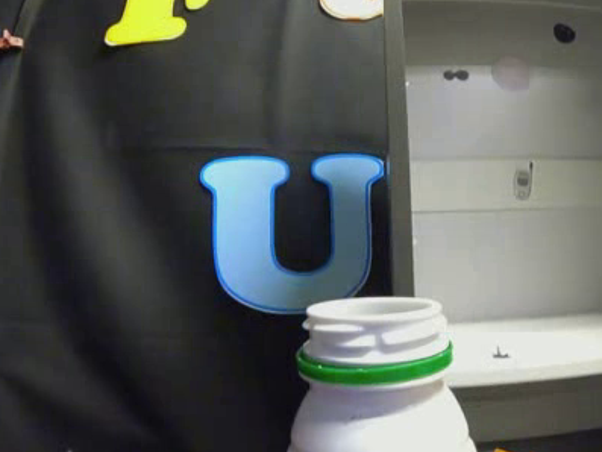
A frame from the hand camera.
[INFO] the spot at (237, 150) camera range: 85 centimeters
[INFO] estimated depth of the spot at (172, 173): 85 centimeters
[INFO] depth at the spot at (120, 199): 85 centimeters
